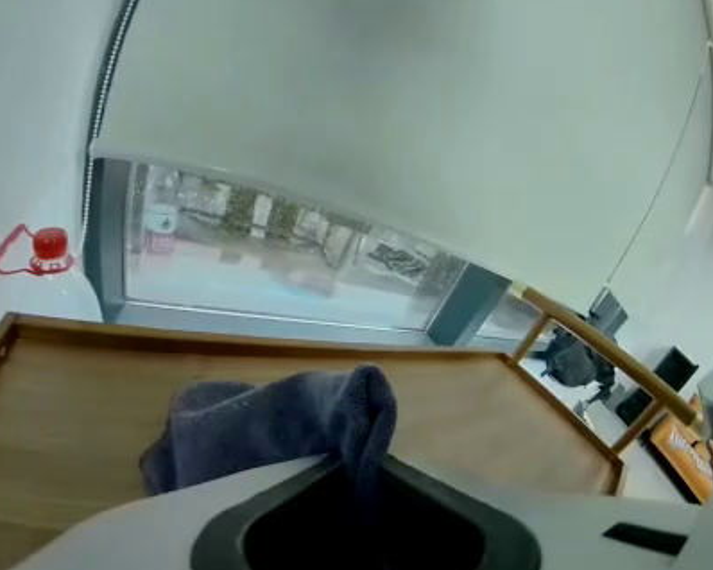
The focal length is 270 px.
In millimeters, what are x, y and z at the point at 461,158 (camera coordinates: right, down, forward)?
(176, -218, 431)

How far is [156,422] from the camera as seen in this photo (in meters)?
0.127

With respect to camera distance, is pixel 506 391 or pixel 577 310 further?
pixel 577 310

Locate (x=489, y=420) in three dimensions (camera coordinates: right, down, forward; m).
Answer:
(0.157, 0.154, 0.272)

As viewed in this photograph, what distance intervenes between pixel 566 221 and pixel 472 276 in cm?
31.9

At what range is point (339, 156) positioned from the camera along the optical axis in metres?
0.360

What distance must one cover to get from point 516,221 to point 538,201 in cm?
8.1

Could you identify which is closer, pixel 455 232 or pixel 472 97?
pixel 472 97

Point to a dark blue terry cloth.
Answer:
(260,418)

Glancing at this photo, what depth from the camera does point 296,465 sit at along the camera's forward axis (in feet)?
0.272

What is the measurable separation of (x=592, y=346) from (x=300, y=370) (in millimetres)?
439

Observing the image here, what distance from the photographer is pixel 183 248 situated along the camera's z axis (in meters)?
0.737

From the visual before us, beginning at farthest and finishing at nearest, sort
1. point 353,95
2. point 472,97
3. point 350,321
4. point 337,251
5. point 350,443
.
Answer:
point 337,251, point 350,321, point 472,97, point 353,95, point 350,443

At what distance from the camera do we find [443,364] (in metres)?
0.343

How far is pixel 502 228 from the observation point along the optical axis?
0.553 m

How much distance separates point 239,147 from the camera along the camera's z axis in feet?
1.002

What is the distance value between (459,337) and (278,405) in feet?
2.587

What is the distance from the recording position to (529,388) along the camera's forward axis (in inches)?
15.37
